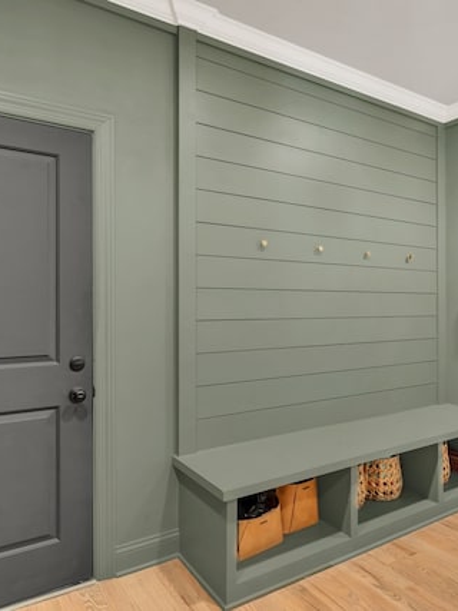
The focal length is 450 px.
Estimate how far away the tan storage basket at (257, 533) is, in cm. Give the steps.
Edge pixels: (279, 505), (238, 559)
Actual size: about 33.6 cm
Size in the image = sqrt((279 - 238)^2 + (559 - 505)^2) = 68 px
Distance = focal length * actual size / size in the image = 450 * 33.6 / 68 = 222.4 cm
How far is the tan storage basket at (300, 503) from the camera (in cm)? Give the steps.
Edge pixels: (295, 482), (303, 529)
Actual size: about 25.8 cm
Size in the image = sqrt((303 - 295)^2 + (529 - 482)^2) = 48 px
Distance = focal length * actual size / size in the image = 450 * 25.8 / 48 = 241.9 cm
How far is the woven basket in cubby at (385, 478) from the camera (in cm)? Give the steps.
Edge pixels: (385, 458), (385, 501)
Actual size: about 27.1 cm
Size in the image = 501 - 458 = 43 px
Distance = focal length * actual size / size in the image = 450 * 27.1 / 43 = 283.6 cm
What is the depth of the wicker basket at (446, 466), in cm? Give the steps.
Edge pixels: (445, 443), (446, 484)
Actual size: about 27.6 cm
Size in the image = sqrt((446 - 445)^2 + (484 - 443)^2) = 41 px
Distance = focal length * actual size / size in the image = 450 * 27.6 / 41 = 302.9 cm
